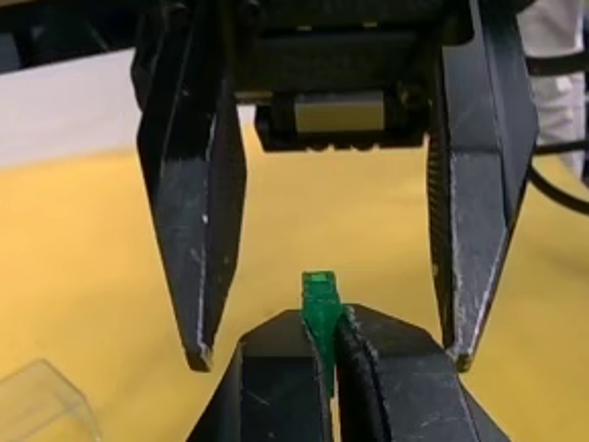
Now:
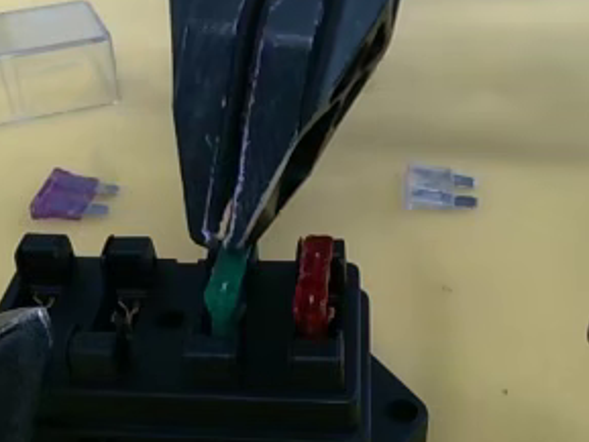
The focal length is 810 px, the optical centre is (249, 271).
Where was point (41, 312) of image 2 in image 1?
on the gripper
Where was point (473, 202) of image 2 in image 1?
out of view
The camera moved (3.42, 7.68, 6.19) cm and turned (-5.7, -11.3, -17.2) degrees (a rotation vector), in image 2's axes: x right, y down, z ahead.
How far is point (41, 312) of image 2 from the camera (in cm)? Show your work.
Same point in image 1: it moves with the camera, so can't triangulate
Depth by eye ≈ 10.4 cm
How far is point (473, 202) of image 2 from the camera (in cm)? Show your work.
Same point in image 1: out of view, so can't triangulate
Depth by eye ≈ 19.7 cm
